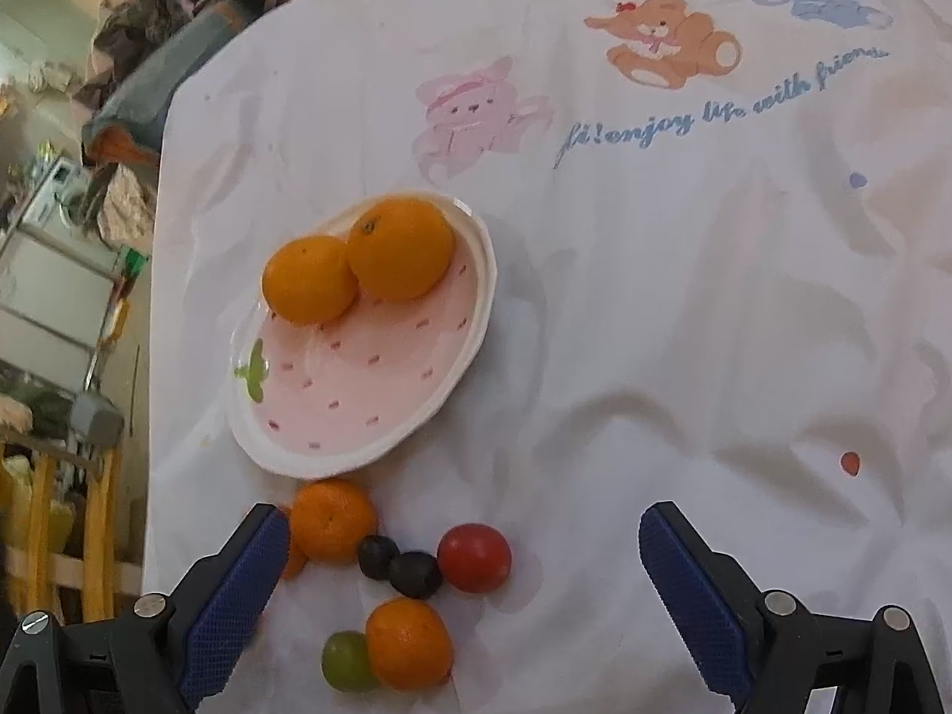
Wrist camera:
Query: Across, is the orange seen at (400, 244) bigger than 10 cm? Write 1 for yes and 0 for no.
Result: 0
Query: Determine the distance from the orange seen at (400, 244) to the pink plate seen at (321, 400).
Result: 10.9 cm
